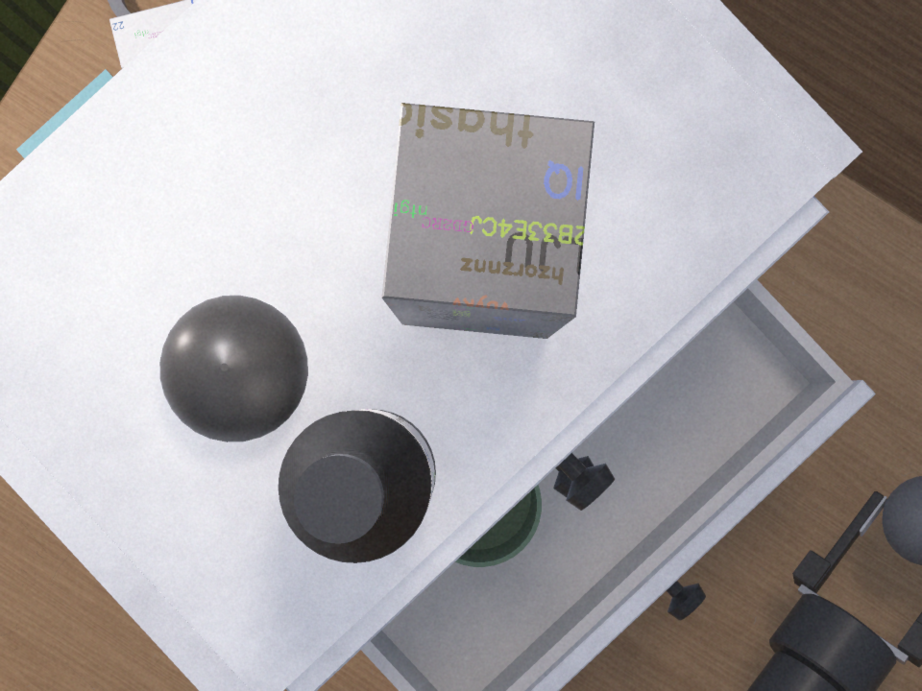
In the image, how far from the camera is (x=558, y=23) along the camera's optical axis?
84.3 centimetres

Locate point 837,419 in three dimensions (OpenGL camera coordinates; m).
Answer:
(0.235, -0.046, -1.110)

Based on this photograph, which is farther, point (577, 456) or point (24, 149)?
point (24, 149)

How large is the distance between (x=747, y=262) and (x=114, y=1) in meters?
0.790

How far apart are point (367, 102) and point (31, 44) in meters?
1.511

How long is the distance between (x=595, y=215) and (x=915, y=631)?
57.2cm

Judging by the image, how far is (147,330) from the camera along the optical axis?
83.8 cm

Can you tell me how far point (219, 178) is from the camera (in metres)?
0.840

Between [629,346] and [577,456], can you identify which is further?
[577,456]

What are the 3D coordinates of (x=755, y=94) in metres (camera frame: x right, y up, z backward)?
(0.139, 0.119, -0.841)

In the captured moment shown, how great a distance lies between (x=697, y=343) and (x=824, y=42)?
125.8 cm

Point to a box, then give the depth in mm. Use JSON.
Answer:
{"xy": [487, 220], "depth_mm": 623}

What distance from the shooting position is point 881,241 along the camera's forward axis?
1493mm

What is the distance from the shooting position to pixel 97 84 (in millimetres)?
1496

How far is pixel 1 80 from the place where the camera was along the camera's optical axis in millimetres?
2220

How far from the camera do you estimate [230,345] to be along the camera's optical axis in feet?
2.534

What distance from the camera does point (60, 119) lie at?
1.495 meters
